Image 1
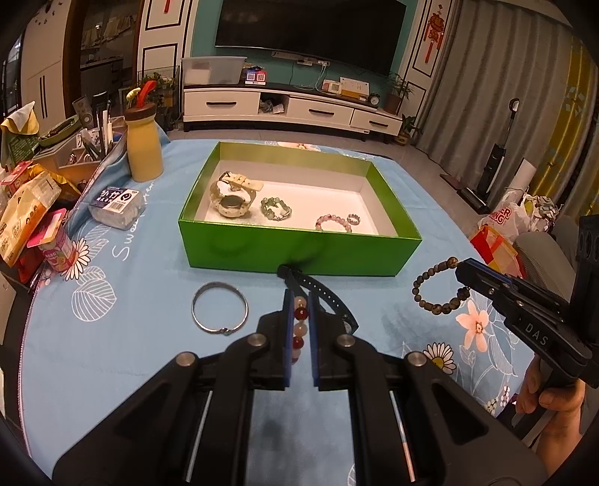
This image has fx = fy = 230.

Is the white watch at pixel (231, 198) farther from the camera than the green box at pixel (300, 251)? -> yep
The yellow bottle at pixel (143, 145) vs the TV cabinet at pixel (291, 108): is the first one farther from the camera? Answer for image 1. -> nope
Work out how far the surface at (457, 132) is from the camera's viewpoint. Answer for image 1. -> roughly 73.9 inches
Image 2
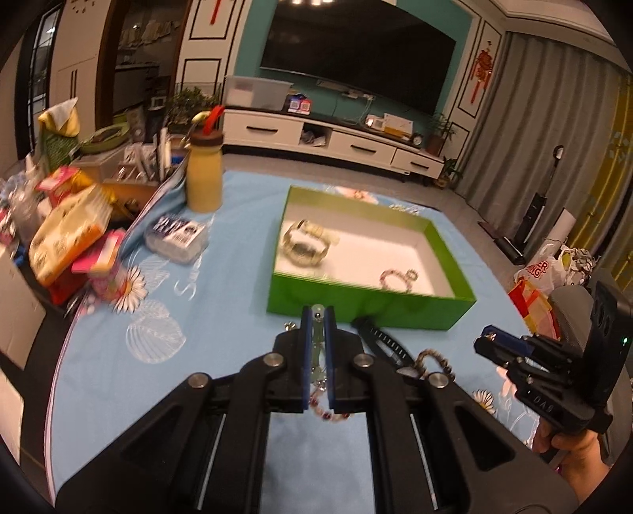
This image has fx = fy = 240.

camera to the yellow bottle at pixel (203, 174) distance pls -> roughly 14.3 inches
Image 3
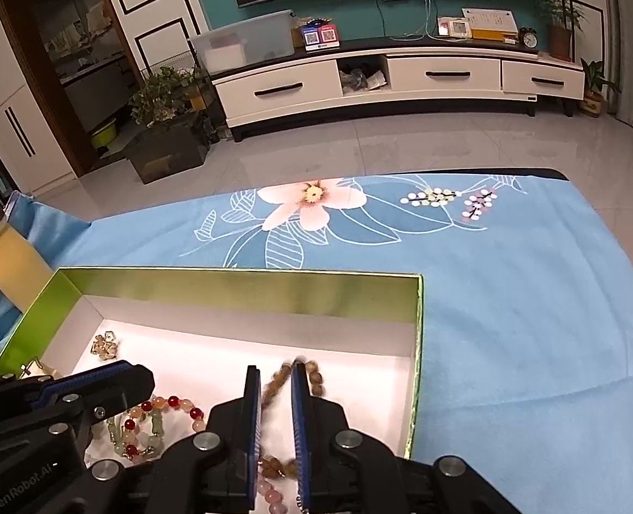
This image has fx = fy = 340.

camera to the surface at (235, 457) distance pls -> roughly 2.7 inches
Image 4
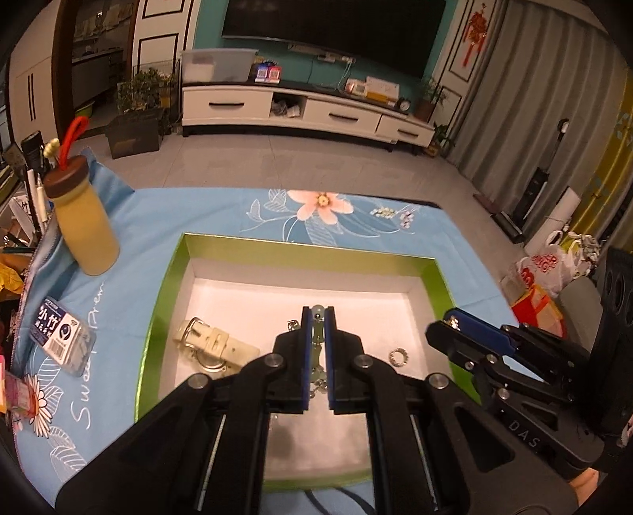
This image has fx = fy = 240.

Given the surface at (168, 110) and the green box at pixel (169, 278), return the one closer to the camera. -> the green box at pixel (169, 278)
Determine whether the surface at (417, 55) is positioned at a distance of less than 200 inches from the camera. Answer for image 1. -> yep
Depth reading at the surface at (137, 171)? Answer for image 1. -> roughly 13.2 inches
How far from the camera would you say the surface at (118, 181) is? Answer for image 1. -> roughly 12.2 inches
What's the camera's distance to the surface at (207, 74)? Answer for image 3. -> roughly 60.7 inches
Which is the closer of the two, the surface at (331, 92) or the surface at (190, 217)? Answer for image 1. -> the surface at (190, 217)
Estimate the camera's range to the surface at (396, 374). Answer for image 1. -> roughly 2.6 inches
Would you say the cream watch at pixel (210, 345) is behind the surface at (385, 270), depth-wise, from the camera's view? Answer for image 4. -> nope
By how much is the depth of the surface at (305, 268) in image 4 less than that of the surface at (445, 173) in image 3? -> 3.3 inches
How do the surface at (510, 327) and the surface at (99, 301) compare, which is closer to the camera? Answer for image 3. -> the surface at (510, 327)
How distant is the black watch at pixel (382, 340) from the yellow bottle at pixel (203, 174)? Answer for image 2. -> roughly 14.6 inches
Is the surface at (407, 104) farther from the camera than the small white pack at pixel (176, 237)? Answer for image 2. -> yep
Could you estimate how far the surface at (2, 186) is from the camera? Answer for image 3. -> roughly 95.1 inches
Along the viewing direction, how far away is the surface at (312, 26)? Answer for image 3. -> roughly 53.3 inches
